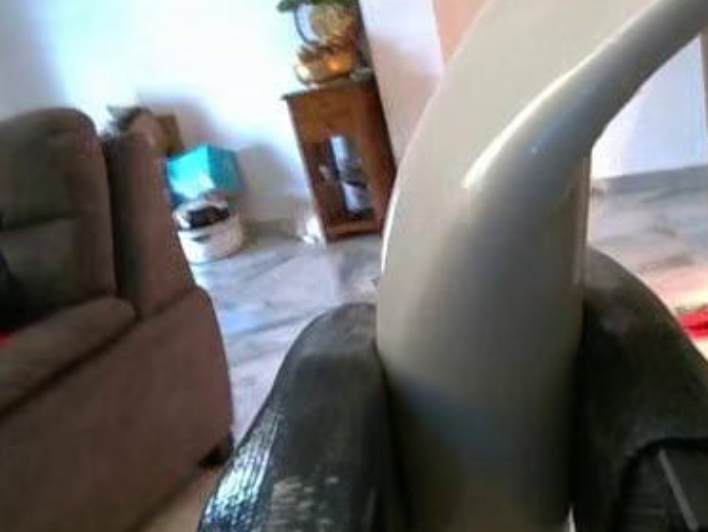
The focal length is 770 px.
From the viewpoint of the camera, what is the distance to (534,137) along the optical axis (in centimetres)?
6.2

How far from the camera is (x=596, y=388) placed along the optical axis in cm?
7.2

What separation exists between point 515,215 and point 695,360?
0.94 inches

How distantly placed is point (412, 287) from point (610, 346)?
0.067 feet

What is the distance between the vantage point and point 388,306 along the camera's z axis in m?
0.075

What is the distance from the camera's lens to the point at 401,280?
7.3 centimetres

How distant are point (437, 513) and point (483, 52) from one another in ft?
0.152

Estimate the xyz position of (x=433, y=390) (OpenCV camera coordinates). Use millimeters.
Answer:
(8, 12, 72)

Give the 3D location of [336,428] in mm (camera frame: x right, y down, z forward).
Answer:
(-1, 14, 66)

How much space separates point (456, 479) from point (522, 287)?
0.073 feet

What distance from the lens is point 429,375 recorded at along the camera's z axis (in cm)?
7.2

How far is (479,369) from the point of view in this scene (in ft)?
0.229

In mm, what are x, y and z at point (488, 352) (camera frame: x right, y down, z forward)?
(12, 8, 69)

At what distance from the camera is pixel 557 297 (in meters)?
0.068

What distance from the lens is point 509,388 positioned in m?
0.070

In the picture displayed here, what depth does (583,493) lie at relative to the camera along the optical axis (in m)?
0.074
